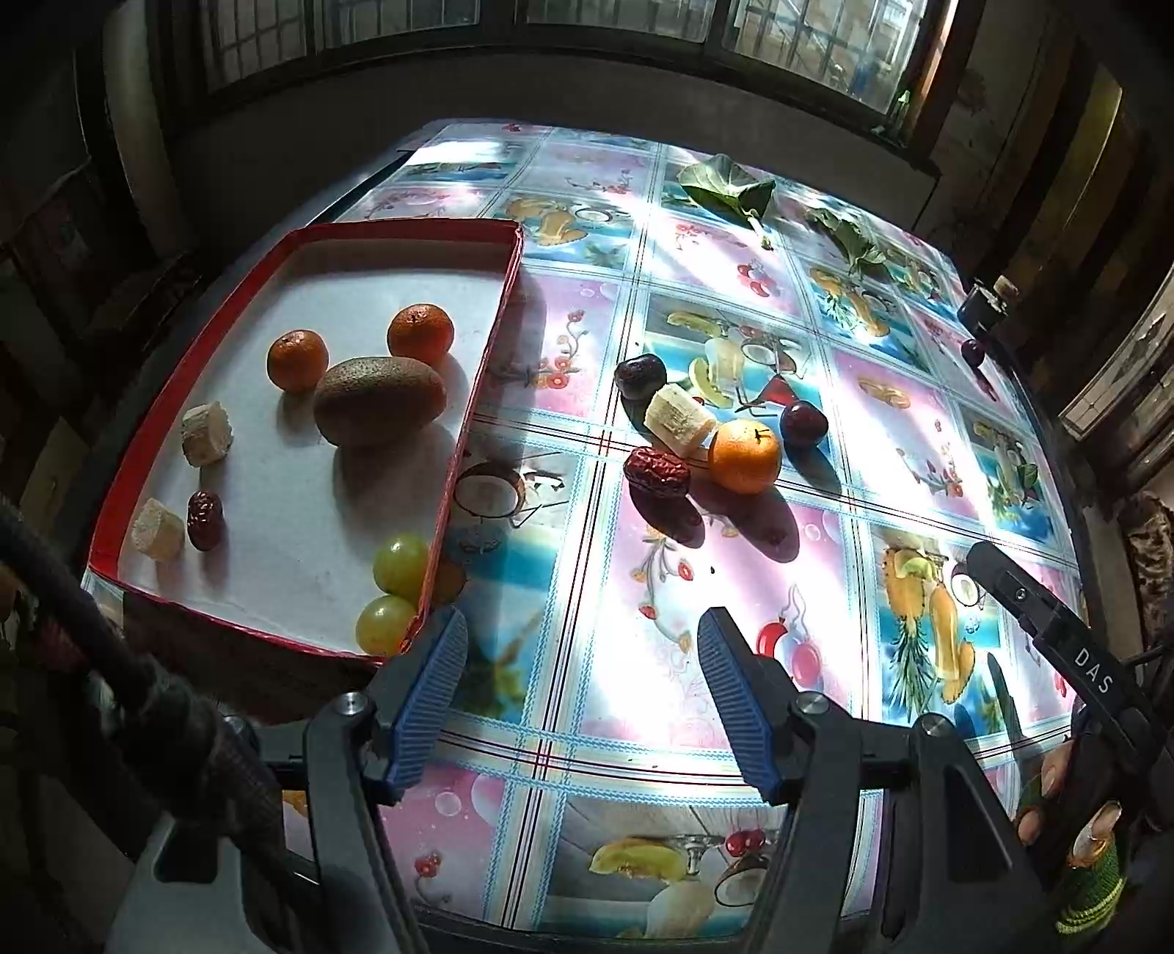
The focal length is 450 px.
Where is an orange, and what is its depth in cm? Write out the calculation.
Position in the image: (743, 456)
Edges: (733, 492), (756, 422)
Size in pixels = √((756 − 733)² + (492 − 422)²) = 74 px
Real size ≈ 3.4 cm
Depth = focal length × real size ÷ size in pixels = 450 × 3.4 ÷ 74 = 20.7 cm
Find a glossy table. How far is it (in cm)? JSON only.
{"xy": [734, 558], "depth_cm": 19.6}
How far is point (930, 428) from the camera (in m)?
0.26
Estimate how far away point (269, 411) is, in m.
0.21
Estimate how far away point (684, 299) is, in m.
0.29
